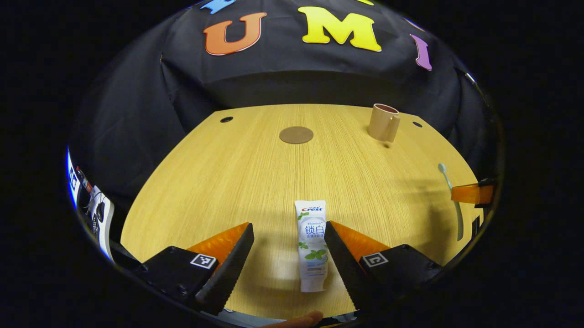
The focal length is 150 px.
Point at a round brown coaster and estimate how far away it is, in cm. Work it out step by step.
Pixel: (296, 135)
Opposite edges: (278, 135), (313, 135)
Span in the image = 313 - 278 = 35 px
Real span ≈ 8.2 cm
Distance from the camera = focal length * real span / span in the image = 150 * 8.2 / 35 = 35.1 cm
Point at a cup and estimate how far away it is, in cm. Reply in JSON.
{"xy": [383, 121], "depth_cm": 27.2}
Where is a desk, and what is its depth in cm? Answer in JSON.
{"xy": [255, 172], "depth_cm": 25.0}
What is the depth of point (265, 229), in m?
0.172
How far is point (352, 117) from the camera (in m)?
0.408
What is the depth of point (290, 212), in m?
0.189
